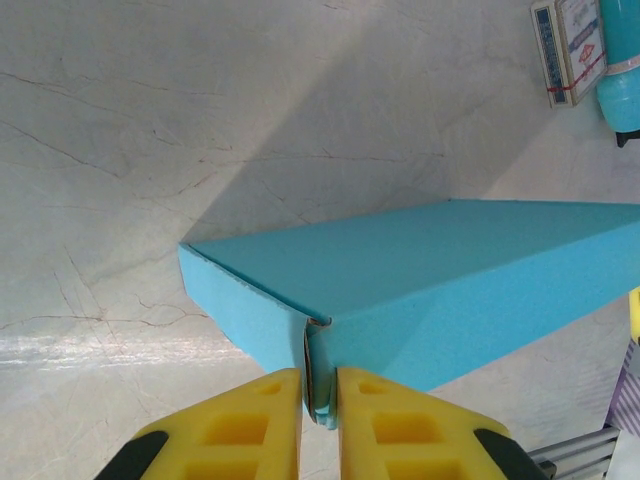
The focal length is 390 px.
To reach the small printed card box @ <568, 50>, the hand has to go right.
On the wrist cam picture, the small printed card box @ <568, 50> is away from where the fingers aim, vertically, by 2.9 inches up.
To be in line with the slim teal tube @ <622, 60>, the fingertips should slide 9.6 inches to the right.
